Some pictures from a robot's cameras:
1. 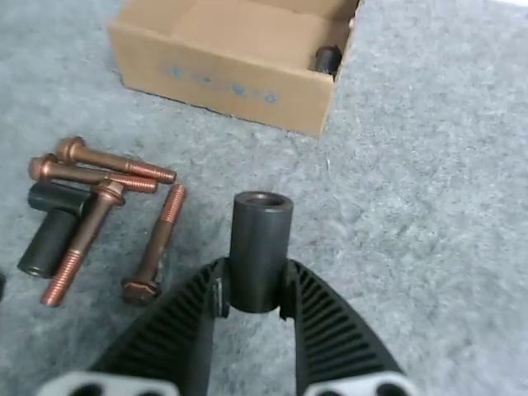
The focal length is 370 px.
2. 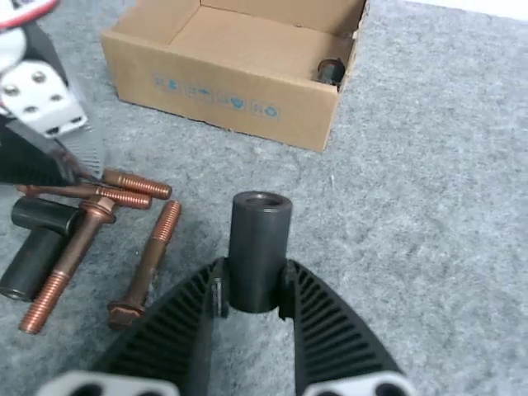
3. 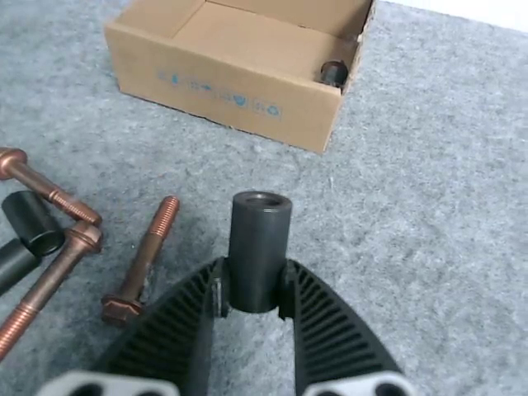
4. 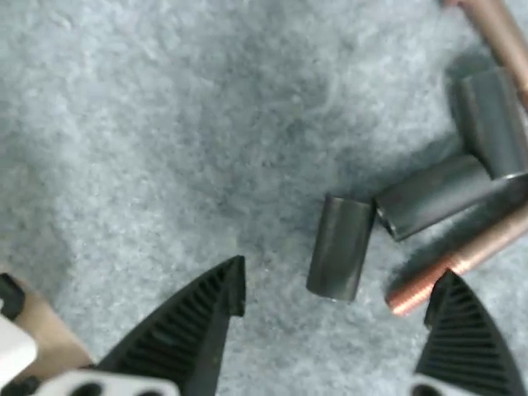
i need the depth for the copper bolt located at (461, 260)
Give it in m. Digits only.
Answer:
0.12
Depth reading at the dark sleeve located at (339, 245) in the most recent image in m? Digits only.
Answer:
0.12
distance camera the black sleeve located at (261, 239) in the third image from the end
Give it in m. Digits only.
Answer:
0.11
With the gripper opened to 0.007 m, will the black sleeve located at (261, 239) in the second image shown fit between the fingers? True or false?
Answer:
False.
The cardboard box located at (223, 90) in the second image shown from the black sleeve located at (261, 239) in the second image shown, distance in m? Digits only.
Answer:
0.15
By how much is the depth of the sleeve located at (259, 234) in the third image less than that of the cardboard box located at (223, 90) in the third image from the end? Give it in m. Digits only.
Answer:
0.12
